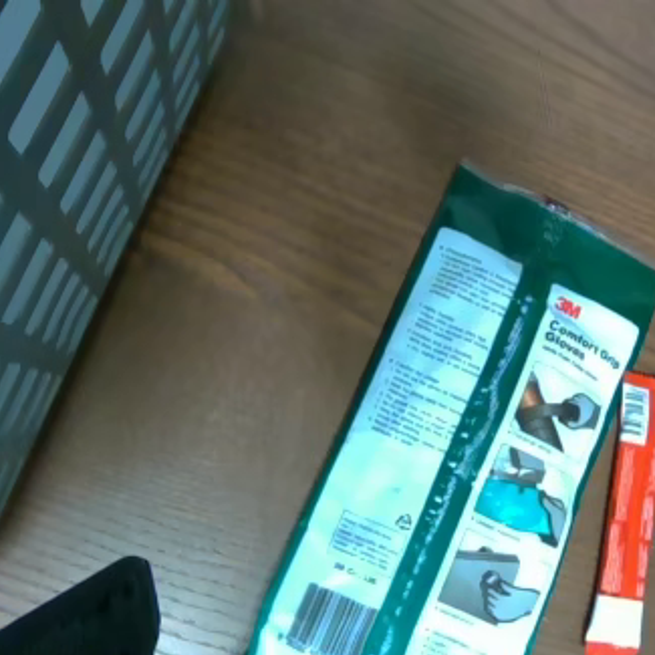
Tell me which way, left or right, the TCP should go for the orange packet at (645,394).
right
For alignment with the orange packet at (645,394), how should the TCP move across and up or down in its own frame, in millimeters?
134 right, 107 down
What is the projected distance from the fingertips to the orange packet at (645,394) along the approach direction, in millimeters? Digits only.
257
